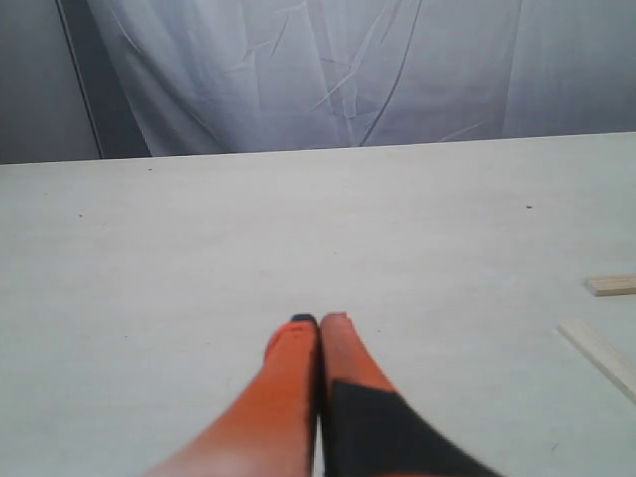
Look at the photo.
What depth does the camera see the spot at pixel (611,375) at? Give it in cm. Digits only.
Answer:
34.1
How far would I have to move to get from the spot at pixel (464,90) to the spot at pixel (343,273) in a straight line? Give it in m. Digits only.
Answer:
0.492
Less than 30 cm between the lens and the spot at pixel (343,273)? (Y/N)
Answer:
N
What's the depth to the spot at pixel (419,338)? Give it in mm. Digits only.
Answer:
376
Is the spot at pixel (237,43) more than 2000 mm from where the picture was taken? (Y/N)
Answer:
N
